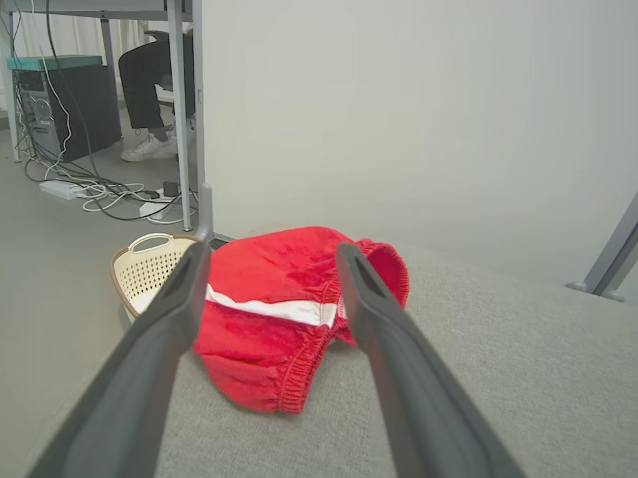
**Question:** Verify: the point at [32, 279] has smaller depth from the camera than the point at [48, 207]. Return a boolean.
**Answer:** true

**Question:** Verify: the point at [159, 58] has smaller depth from the camera than the point at [608, 98]. Return a boolean.
**Answer:** false

**Question:** Verify: the point at [630, 107] has smaller depth from the camera than the point at [90, 292]. Return a boolean.
**Answer:** true

